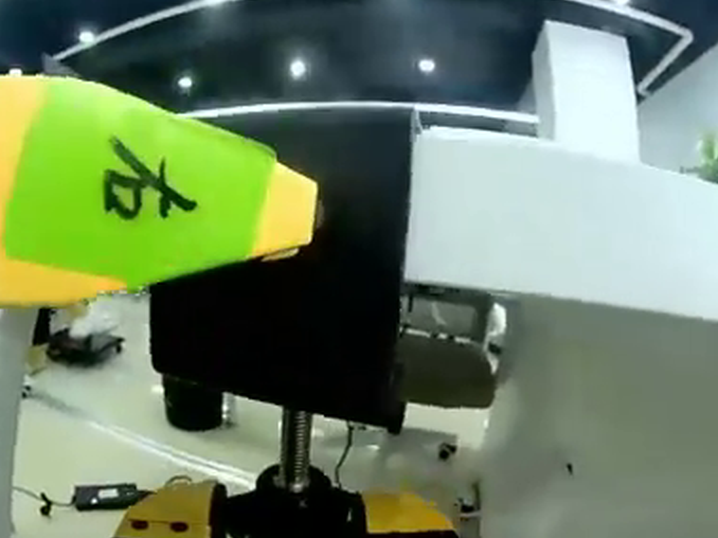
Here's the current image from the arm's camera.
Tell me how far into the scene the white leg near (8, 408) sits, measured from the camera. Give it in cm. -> Roughly 41.1 cm from the viewpoint.
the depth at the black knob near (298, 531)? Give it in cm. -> Depth: 8.6 cm.
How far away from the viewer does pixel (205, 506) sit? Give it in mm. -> Estimated at 80 mm.
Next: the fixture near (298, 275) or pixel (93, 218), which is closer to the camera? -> That's pixel (93, 218).
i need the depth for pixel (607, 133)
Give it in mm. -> About 2554 mm from the camera.
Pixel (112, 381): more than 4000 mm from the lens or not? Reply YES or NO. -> NO
